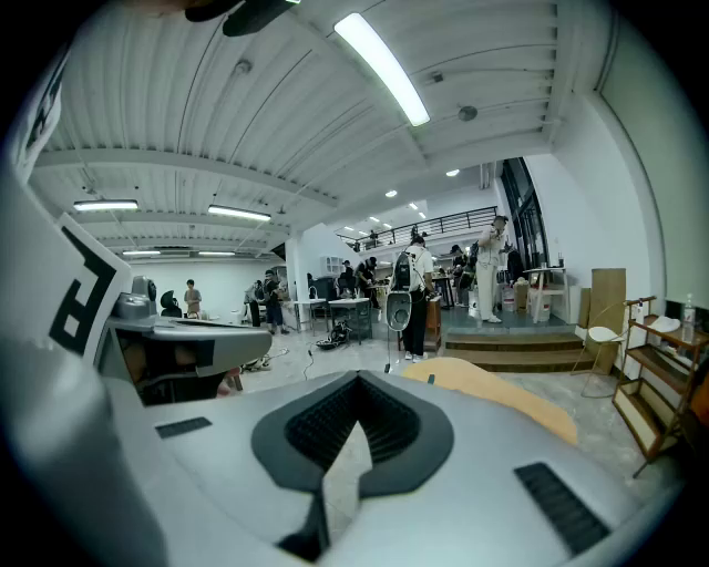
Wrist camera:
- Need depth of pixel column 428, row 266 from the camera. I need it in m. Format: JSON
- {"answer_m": 1.81}
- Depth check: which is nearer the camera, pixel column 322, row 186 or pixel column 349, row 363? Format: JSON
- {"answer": "pixel column 349, row 363"}
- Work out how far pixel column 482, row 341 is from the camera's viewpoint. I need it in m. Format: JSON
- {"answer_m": 1.75}
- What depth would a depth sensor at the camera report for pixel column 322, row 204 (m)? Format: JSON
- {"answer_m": 3.00}
